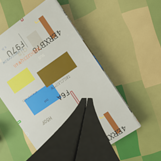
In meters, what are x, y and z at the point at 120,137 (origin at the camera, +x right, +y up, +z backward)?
(0.048, -0.068, -0.189)

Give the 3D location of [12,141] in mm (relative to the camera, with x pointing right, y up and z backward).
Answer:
(-90, -81, -224)

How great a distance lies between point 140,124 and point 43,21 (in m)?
0.169

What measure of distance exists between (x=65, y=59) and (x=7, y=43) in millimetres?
73

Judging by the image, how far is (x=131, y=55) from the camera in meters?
0.185

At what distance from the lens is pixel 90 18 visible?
0.614ft

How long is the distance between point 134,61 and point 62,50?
87 mm

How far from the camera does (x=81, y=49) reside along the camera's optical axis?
184 mm

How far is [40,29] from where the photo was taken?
0.189 meters

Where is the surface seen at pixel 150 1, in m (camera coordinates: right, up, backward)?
(0.080, 0.091, -0.174)

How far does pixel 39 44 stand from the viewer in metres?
0.191

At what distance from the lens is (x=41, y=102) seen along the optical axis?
0.656 ft

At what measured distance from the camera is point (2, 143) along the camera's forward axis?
0.227 meters

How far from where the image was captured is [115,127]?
0.189 metres

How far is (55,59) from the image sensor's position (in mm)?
190
